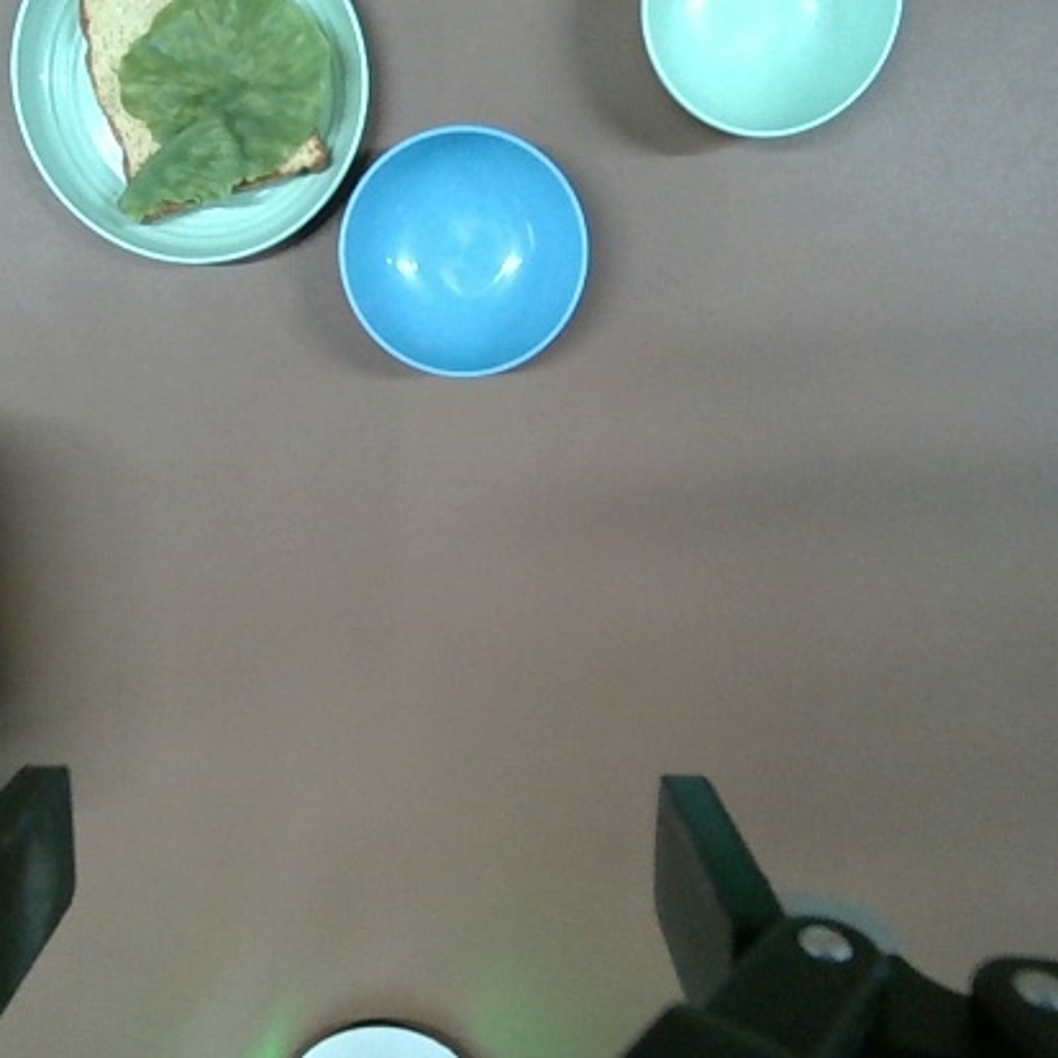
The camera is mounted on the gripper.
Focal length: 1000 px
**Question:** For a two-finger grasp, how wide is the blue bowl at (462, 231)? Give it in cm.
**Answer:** 13.6

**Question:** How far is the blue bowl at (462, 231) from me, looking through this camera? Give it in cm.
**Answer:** 57.7

